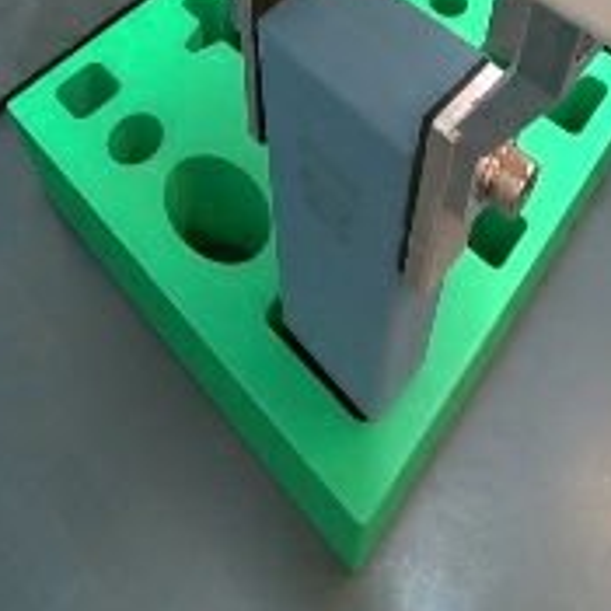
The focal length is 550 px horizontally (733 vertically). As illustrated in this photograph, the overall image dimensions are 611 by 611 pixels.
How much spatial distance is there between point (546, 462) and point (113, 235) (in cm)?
20.3

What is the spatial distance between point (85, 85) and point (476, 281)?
213 mm

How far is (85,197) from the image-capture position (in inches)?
9.54

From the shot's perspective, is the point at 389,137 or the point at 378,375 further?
the point at 378,375

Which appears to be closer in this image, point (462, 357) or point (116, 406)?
point (462, 357)

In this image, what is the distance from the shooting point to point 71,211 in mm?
278

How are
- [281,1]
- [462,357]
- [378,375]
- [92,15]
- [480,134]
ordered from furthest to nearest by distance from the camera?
[92,15] > [462,357] > [378,375] > [281,1] > [480,134]

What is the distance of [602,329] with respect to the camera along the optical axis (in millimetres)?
265

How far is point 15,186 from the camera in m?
0.313

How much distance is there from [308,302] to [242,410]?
0.054m

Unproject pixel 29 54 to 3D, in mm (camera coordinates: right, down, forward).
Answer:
(-173, -119, 341)

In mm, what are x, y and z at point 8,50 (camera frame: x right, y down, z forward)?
(-183, -118, 334)

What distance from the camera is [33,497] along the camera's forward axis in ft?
0.776

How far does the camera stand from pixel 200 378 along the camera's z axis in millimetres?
246

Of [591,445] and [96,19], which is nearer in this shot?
[591,445]

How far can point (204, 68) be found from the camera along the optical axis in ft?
0.909

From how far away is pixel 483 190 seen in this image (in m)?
0.111

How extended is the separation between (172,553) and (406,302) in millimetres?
135

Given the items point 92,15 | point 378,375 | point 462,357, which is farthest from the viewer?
point 92,15

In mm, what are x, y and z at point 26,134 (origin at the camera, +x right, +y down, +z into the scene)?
(-137, -63, 267)

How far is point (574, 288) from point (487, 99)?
20.7 cm

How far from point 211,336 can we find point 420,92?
0.119 metres

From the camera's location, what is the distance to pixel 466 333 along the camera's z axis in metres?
0.209
